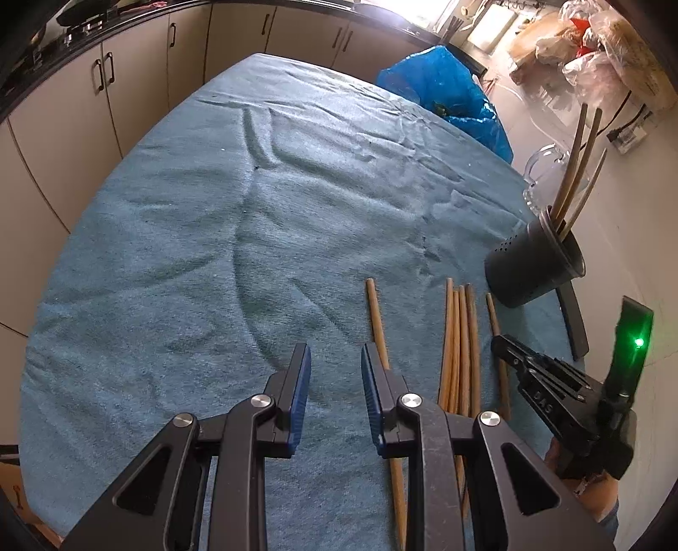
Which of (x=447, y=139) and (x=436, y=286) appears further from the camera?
(x=447, y=139)

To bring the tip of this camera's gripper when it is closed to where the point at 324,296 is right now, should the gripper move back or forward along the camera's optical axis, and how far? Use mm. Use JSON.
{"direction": "forward", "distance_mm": 51}

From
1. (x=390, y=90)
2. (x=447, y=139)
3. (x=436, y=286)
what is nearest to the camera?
(x=436, y=286)

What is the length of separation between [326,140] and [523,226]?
1.116 ft

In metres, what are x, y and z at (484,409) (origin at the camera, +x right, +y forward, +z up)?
(0.133, 0.187, -0.114)

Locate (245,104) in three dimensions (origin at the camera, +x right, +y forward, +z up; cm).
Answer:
(-10.9, 24.2, 21.3)

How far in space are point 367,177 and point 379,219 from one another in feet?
0.180

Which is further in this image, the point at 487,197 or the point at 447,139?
the point at 447,139

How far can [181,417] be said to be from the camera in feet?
0.219

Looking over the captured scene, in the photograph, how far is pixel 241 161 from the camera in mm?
205

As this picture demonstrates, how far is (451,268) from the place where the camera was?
0.779 feet

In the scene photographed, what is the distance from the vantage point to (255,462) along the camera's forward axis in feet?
0.178

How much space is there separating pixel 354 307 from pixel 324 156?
0.518ft

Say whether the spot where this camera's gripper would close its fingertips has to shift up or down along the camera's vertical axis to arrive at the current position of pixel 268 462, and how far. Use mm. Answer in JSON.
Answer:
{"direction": "down", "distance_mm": 71}

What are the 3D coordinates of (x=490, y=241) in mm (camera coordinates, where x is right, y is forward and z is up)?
(192, 284, 52)

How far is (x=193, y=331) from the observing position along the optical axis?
14.1 centimetres

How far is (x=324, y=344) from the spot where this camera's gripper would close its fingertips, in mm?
38

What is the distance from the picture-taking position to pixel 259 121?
0.235 m

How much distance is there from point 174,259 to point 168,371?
7.5 cm

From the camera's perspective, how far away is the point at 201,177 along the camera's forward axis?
0.607 feet

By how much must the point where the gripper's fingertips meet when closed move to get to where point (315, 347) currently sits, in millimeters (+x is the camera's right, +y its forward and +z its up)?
(-14, 34, -7)

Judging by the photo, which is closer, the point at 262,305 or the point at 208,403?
the point at 208,403

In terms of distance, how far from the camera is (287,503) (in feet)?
0.374

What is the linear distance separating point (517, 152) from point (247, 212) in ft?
3.108

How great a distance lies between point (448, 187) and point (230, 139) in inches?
10.45

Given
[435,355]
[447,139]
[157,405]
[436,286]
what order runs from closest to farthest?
[157,405]
[435,355]
[436,286]
[447,139]

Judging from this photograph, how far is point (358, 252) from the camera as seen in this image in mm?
206
